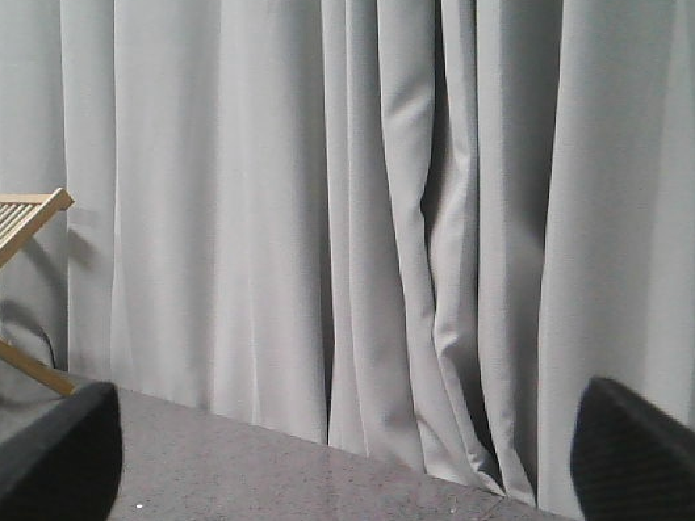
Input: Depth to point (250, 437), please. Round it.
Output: It's 0.71 m away.
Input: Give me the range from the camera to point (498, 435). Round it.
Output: It's roughly 0.55 m from the lens.
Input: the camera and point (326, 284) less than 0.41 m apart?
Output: no
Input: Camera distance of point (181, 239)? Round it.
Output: Maybe 0.81 m.
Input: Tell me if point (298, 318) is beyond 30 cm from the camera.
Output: yes
